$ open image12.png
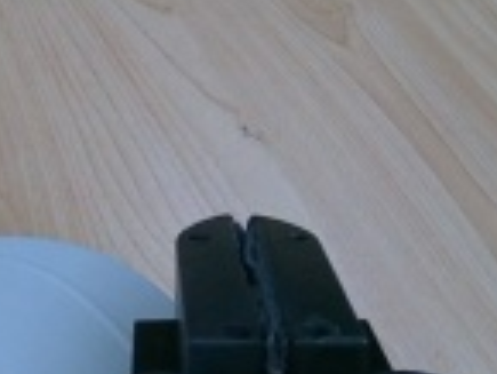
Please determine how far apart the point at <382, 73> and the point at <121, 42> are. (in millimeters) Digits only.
110
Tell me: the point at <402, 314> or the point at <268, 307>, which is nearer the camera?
point at <268, 307>
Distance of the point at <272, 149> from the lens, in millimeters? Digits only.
288
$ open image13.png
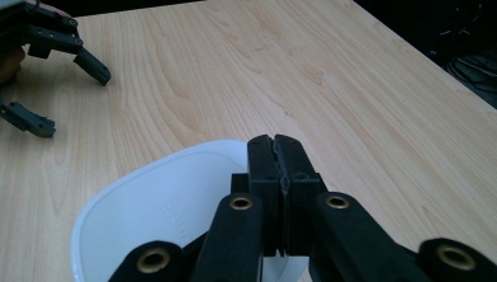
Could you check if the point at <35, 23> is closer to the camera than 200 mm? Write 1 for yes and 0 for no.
0
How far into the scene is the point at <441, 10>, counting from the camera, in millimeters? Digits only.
1273
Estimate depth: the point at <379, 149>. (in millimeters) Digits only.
284
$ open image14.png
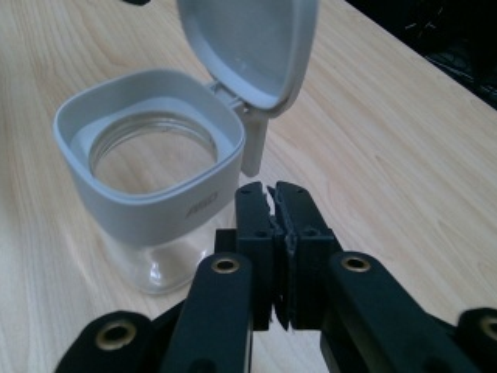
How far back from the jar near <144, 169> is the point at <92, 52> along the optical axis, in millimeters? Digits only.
81
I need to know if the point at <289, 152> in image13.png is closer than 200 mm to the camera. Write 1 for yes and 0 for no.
1
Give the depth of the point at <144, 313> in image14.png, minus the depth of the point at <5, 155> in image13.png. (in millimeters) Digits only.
-53
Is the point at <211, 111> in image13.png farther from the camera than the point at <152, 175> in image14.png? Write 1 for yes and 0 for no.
1
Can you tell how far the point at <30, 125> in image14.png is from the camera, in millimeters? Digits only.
274
